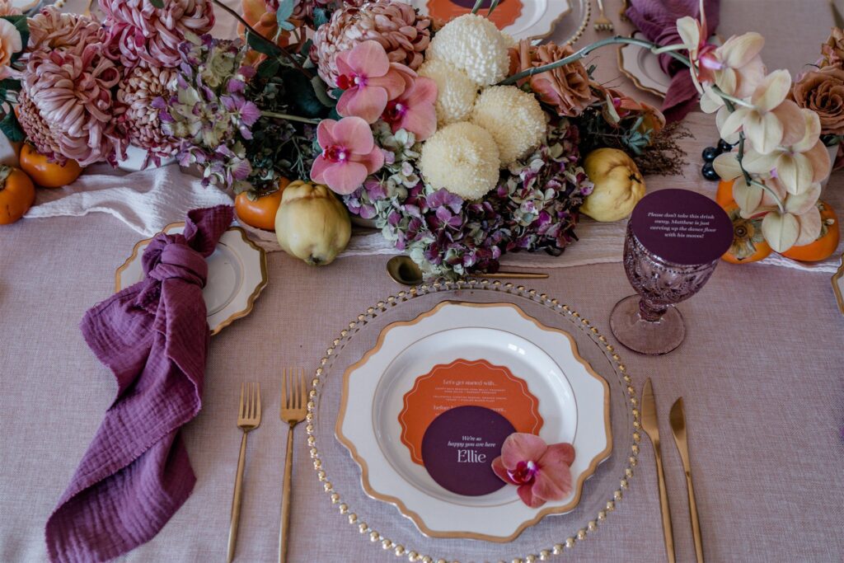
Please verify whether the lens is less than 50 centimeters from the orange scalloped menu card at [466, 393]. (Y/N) N
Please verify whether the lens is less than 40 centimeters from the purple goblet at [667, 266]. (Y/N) N
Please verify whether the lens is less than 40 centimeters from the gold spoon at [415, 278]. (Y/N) N
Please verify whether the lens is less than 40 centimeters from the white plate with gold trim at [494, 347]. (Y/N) N
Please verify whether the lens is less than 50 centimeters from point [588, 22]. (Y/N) N
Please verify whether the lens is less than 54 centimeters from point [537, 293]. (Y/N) N
